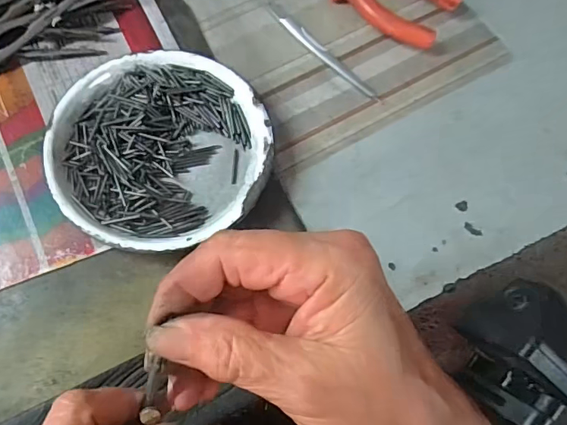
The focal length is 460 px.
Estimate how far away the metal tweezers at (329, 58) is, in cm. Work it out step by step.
Edge pixels: (268, 5), (373, 100)
Real span across the view ≈ 9.7 cm
Apparent span = √((373 − 268)² + (100 − 5)²) = 142 px
Depth = focal length × real span / apparent span = 460 × 9.7 / 142 = 31.4 cm
